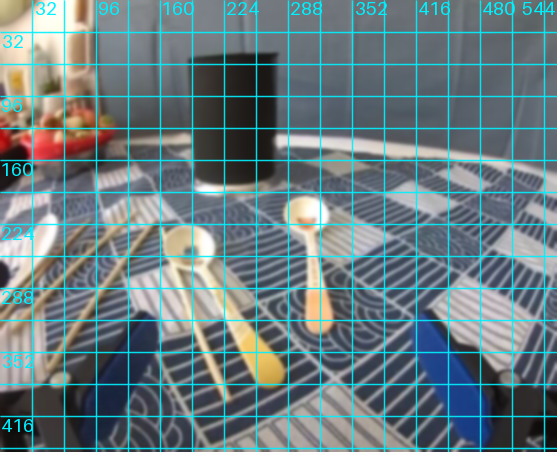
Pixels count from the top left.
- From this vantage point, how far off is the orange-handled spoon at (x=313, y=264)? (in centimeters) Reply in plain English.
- I'd estimate 22.6 centimeters.
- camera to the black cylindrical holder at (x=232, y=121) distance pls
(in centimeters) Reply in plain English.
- Roughly 32.6 centimeters.
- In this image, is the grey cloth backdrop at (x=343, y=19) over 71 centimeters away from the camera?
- No
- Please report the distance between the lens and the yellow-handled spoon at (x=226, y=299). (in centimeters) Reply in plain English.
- It's about 19.4 centimeters away.
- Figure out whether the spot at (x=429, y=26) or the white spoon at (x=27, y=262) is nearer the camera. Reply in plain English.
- The white spoon at (x=27, y=262) is the nearer one.
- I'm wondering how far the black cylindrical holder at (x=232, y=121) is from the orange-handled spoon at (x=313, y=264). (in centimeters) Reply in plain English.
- 18.9 centimeters
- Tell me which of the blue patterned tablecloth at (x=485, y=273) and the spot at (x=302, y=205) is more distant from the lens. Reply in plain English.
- Looks like the spot at (x=302, y=205).
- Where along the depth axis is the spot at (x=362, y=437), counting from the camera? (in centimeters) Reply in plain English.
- 12.1 centimeters.
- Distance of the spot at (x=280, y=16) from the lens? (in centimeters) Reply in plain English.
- It's about 48.5 centimeters away.
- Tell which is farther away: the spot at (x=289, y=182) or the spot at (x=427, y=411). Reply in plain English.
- It's the spot at (x=289, y=182).
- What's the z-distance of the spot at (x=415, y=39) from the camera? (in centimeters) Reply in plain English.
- 45.9 centimeters.
